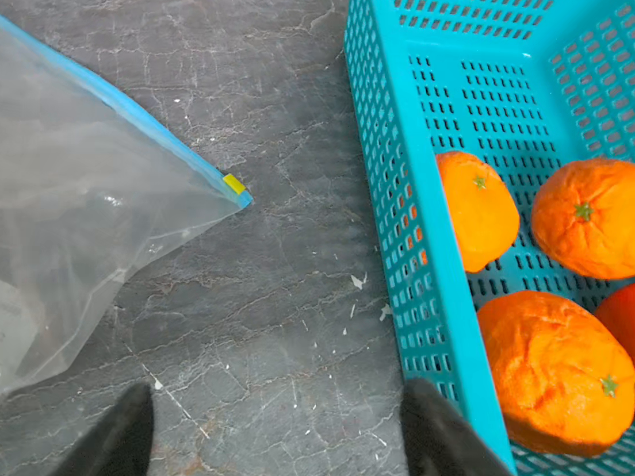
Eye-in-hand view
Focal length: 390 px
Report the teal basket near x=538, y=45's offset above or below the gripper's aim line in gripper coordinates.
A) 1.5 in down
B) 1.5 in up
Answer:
B
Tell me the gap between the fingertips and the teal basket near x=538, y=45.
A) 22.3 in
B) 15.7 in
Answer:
B
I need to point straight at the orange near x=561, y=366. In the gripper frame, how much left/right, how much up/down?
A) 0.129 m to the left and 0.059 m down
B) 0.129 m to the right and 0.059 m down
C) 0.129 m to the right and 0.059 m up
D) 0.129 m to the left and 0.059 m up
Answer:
B
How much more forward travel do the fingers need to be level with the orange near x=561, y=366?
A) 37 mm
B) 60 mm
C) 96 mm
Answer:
B
